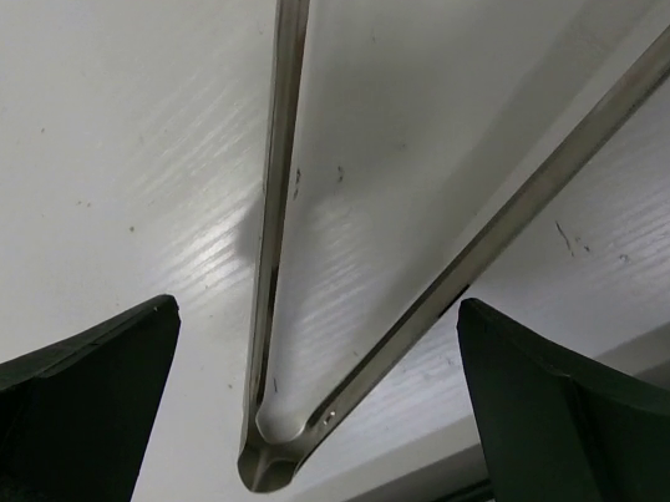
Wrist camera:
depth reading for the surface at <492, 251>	0.15 m
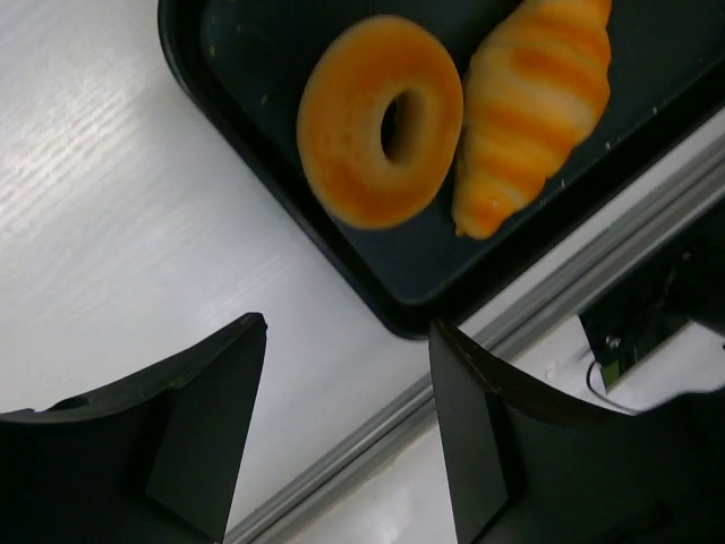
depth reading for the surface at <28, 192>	0.20 m
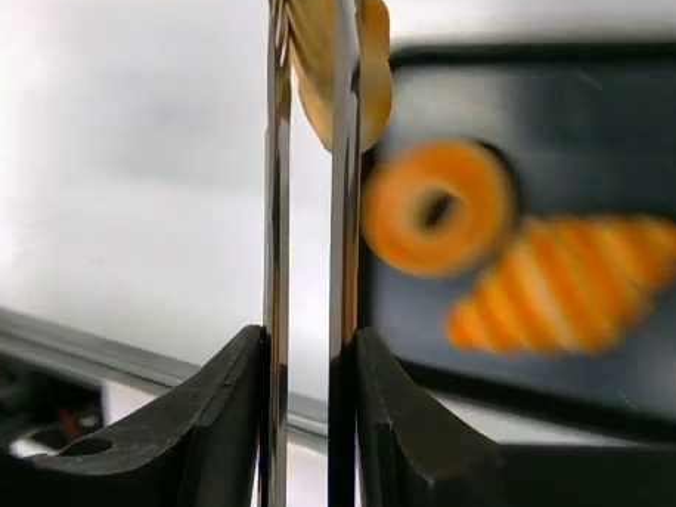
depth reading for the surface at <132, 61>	0.50 m
